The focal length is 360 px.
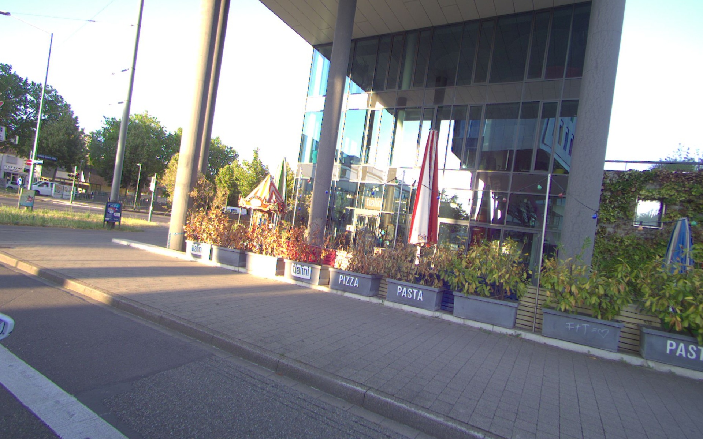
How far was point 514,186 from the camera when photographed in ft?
45.9

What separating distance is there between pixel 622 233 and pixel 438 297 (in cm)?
1457

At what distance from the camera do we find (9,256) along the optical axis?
7380 mm

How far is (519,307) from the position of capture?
6007mm

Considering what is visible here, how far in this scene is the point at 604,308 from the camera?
5.43 m

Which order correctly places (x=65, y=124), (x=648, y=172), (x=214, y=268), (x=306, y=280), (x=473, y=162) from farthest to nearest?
1. (x=65, y=124)
2. (x=648, y=172)
3. (x=473, y=162)
4. (x=214, y=268)
5. (x=306, y=280)

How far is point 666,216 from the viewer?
1559 centimetres

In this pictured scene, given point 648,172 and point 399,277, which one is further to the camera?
point 648,172

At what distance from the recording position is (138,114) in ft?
230

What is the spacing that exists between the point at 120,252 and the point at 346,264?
6.53 metres

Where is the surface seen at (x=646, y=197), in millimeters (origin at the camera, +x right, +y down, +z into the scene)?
(12919, -1345, 15937)

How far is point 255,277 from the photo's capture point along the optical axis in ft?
27.8

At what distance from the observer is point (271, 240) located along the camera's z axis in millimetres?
8177

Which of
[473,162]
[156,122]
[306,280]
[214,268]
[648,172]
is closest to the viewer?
[306,280]

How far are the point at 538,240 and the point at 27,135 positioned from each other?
7149 cm

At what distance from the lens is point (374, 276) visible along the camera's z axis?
714 centimetres

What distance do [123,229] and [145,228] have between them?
3.32 metres

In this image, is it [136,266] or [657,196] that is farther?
[657,196]

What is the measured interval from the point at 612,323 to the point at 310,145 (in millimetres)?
16454

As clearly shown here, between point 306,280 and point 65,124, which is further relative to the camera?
point 65,124

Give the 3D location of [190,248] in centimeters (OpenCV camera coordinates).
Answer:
(-444, 50, 986)

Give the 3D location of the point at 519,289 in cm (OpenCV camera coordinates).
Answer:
(276, 96, 602)

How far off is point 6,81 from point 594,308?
237 feet
